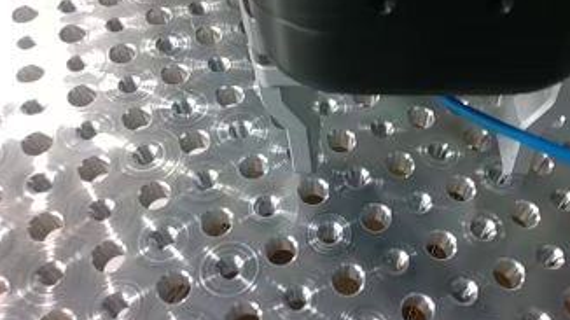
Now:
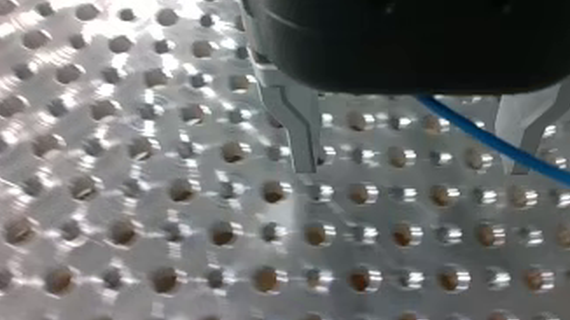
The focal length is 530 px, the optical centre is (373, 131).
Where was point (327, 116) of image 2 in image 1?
[425, 195]
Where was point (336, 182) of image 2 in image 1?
[473, 271]
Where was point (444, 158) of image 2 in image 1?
[566, 197]
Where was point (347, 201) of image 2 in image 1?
[496, 290]
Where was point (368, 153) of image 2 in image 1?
[487, 222]
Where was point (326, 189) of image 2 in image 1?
[467, 285]
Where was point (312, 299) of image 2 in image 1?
out of view
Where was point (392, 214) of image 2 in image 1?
[549, 285]
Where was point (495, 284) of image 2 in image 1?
out of view
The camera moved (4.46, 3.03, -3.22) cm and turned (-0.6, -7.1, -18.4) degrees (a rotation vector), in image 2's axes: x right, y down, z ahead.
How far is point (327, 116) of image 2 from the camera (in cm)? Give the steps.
Same point in image 1: (425, 195)
Lens distortion: small
Without the rotation = (425, 195) rotated by (0.6, 7.1, 18.4) degrees = (469, 214)
Parallax in x = 469 - 327 = 142 px
Pixels from centre = 469 - 373 = 96 px
Depth = (focal length * move right - pixels from centre * move ahead) / parallax = (530 * 4.46 - 96 * (-3.22)) / 142 = (2363.8 - (-309.12)) / 142 = 2672.92 / 142 = 18.8 cm
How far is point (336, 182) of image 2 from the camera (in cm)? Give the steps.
Same point in image 1: (473, 271)
Lens distortion: small
Without the rotation = (473, 271) rotated by (0.6, 7.1, 18.4) degrees = (491, 304)
Parallax in x = 491 - 336 = 155 px
Pixels from centre = 491 - 373 = 118 px
Depth = (focal length * move right - pixels from centre * move ahead) / parallax = (530 * 4.46 - 118 * (-3.22)) / 155 = (2363.8 - (-379.96)) / 155 = 2743.76 / 155 = 17.7 cm
